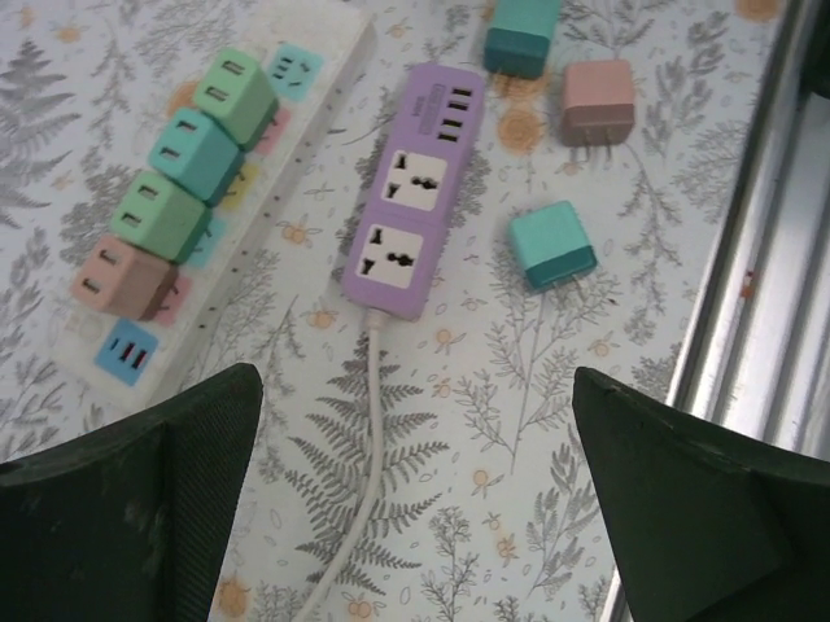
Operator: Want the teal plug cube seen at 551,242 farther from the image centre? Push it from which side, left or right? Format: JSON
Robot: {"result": "left"}
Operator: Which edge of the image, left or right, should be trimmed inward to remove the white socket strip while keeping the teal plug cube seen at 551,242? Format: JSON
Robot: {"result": "left"}
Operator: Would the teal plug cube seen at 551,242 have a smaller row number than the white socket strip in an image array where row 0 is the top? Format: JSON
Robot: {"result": "no"}
